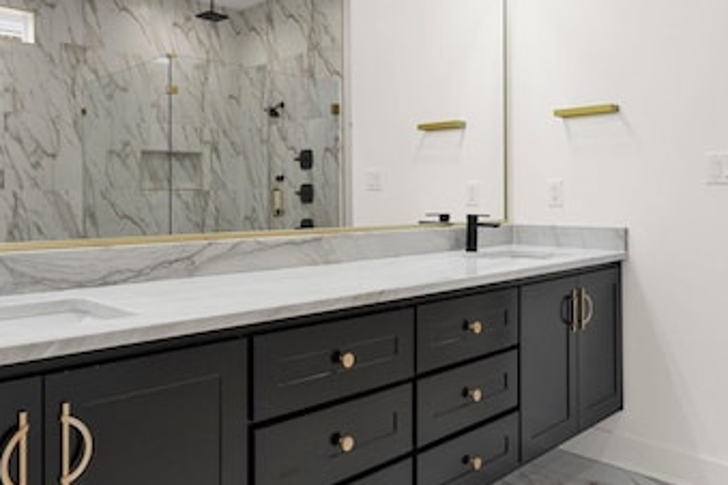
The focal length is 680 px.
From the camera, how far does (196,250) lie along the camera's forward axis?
6.46 ft

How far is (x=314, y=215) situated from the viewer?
2.32 meters

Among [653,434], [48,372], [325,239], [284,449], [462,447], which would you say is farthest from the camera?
[653,434]

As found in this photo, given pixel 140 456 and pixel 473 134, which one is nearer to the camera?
pixel 140 456

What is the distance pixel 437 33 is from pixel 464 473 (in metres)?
1.71

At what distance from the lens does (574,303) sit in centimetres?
249

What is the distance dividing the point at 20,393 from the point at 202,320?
338 mm

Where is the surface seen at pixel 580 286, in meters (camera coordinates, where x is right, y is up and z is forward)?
(0.79, -0.16, 2.53)

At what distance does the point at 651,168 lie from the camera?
2692mm

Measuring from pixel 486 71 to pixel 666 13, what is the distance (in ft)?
2.48

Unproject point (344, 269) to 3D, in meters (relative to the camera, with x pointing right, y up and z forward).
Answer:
(-0.06, -0.08, 2.26)

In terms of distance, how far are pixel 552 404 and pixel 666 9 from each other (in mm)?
1567

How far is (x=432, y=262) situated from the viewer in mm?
2445

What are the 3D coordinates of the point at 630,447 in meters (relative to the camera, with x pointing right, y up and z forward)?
(1.07, -0.82, 2.83)

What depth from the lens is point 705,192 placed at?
8.42ft

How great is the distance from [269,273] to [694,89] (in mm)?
1741

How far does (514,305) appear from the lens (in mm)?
2173

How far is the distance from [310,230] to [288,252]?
0.43 feet

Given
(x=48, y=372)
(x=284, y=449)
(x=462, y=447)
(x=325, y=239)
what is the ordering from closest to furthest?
1. (x=48, y=372)
2. (x=284, y=449)
3. (x=462, y=447)
4. (x=325, y=239)

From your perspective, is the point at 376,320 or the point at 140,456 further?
the point at 376,320

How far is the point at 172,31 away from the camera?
6.25 feet

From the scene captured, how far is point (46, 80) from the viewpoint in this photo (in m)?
1.64

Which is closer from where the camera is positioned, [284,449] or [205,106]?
[284,449]
